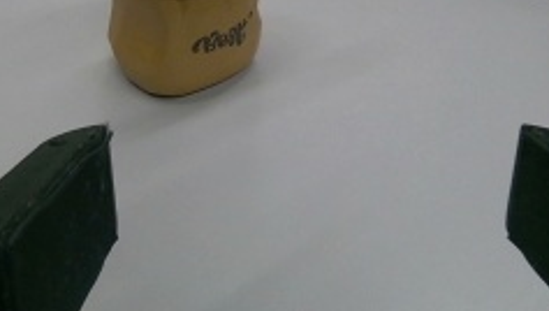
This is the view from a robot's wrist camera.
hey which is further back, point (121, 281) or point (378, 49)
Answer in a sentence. I think point (378, 49).
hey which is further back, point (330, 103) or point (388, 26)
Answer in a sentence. I think point (388, 26).
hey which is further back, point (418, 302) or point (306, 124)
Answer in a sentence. I think point (306, 124).
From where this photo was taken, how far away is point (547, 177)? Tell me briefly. Around 0.085 meters.
